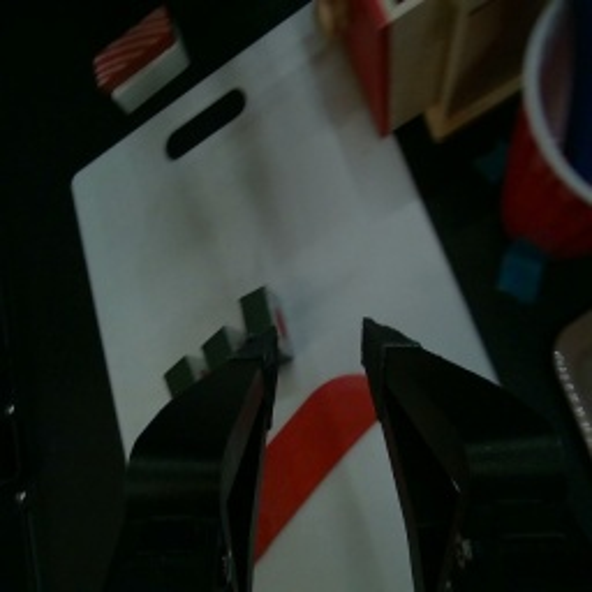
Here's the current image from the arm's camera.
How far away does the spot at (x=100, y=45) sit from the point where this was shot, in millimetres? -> Looks like 339 millimetres.
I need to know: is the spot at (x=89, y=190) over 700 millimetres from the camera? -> No
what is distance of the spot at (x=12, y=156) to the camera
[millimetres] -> 346 millimetres or so.
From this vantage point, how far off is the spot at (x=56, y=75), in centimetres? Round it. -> Close to 35 centimetres.
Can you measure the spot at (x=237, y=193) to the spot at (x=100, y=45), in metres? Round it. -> Roughly 0.19 metres.
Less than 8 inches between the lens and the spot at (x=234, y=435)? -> Yes
